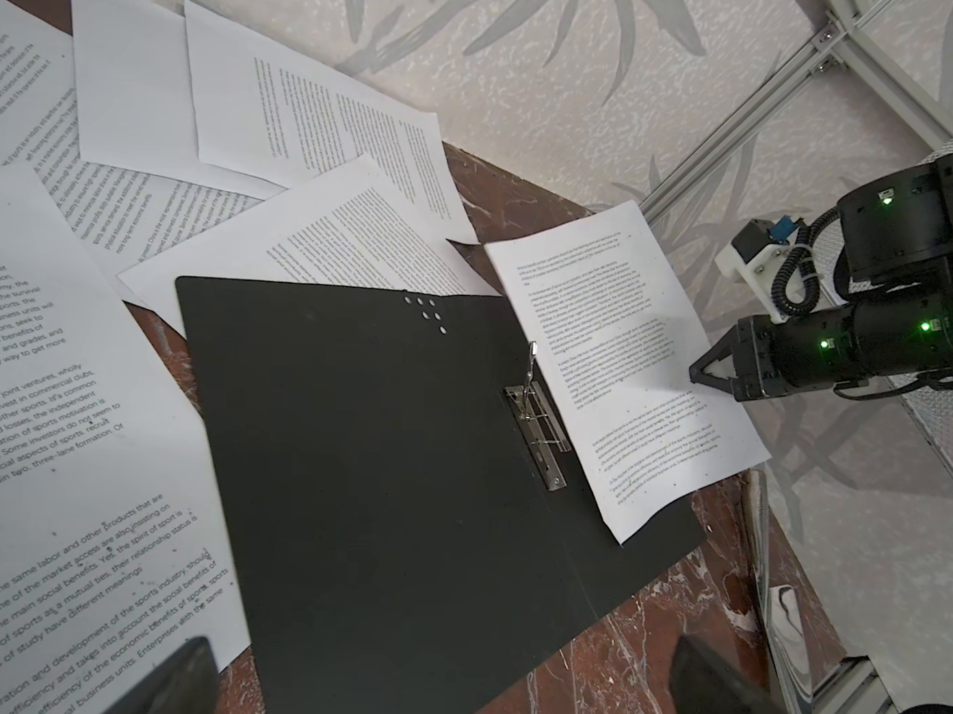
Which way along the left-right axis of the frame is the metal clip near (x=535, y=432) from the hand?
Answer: right
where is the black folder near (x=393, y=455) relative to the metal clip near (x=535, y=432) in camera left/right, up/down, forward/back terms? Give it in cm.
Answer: left: 12.3 cm; down: 1.0 cm; back: 9.1 cm
